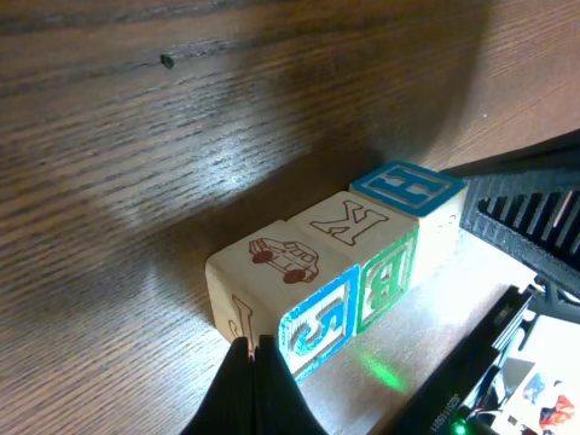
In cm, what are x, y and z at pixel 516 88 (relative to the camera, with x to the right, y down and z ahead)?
(12.4, -7.1, 22.6)

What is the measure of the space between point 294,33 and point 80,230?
70 mm

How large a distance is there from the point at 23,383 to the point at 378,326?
0.173m

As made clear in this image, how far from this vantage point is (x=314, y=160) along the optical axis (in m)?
0.125

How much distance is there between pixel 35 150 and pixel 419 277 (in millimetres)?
119

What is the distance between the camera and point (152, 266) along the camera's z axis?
0.312ft

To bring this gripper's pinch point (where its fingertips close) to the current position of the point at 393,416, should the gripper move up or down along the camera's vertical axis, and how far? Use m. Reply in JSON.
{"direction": "down", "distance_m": 0.122}

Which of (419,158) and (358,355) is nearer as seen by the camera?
(419,158)

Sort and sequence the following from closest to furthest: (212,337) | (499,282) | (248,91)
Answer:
(248,91) → (212,337) → (499,282)

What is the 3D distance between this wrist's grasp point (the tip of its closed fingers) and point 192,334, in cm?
2.8

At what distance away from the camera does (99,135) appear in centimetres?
7.5

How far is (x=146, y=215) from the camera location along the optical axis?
89 mm

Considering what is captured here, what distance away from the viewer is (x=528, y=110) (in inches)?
10.06

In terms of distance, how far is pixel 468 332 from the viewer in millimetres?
387

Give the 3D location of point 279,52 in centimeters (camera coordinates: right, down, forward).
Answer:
(-0.3, -4.2, 9.9)

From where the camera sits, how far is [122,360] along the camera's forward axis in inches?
3.90

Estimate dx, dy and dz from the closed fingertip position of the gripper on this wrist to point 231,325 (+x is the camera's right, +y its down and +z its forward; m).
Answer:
(-0.007, -0.004, 0.011)

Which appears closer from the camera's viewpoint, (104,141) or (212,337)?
(104,141)

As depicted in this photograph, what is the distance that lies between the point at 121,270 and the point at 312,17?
8.0cm

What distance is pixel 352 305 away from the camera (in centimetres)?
10.9

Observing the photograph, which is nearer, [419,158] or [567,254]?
[567,254]

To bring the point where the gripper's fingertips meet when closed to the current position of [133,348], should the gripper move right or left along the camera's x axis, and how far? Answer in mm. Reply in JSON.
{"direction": "left", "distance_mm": 33}

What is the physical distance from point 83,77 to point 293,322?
0.067m

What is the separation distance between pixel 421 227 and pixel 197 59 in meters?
0.080

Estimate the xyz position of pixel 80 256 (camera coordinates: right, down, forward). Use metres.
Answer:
(-0.045, 0.008, 0.081)

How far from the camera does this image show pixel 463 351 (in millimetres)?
384

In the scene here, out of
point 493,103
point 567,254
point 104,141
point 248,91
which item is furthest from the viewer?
point 493,103
